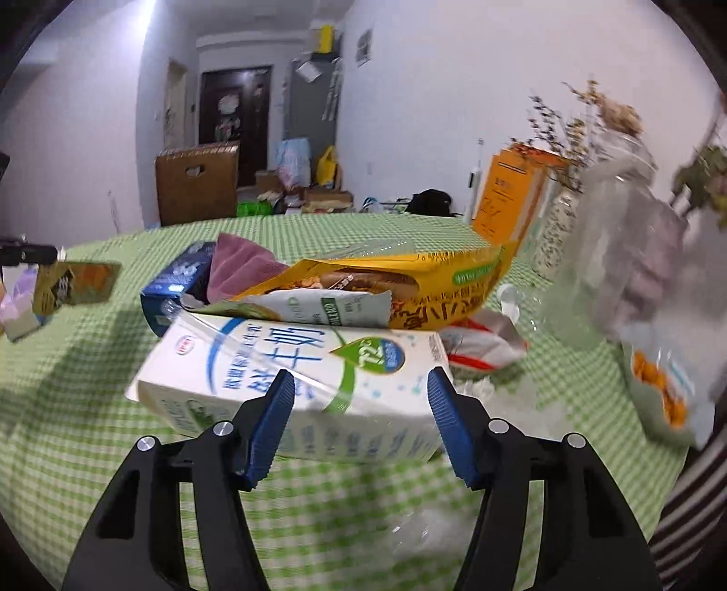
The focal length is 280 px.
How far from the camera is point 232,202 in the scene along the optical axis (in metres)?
1.069

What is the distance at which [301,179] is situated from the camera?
8.058 ft

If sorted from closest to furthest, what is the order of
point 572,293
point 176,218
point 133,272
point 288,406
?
point 288,406 < point 572,293 < point 133,272 < point 176,218

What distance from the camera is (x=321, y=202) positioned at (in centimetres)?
207.8

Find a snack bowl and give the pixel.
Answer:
(659, 386)

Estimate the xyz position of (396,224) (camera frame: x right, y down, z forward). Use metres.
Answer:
(0.079, -0.174, 0.626)

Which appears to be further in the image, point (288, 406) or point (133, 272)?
point (133, 272)

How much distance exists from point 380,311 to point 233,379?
0.099 m

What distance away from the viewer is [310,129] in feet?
8.170

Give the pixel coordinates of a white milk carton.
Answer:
[291, 364]

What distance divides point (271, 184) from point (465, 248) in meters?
3.398

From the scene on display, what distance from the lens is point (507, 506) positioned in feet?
0.136

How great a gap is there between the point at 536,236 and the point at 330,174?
2.385 meters

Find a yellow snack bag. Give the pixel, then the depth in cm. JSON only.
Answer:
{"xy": [408, 282], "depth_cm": 17.3}

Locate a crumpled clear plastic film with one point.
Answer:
[422, 531]

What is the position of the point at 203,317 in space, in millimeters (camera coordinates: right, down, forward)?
(-116, 12, 181)

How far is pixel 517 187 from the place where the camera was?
1.688 ft

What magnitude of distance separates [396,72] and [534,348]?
1609 millimetres

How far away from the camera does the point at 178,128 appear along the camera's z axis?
8.712ft

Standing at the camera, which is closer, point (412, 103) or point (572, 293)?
point (572, 293)

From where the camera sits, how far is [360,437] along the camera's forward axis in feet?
0.496
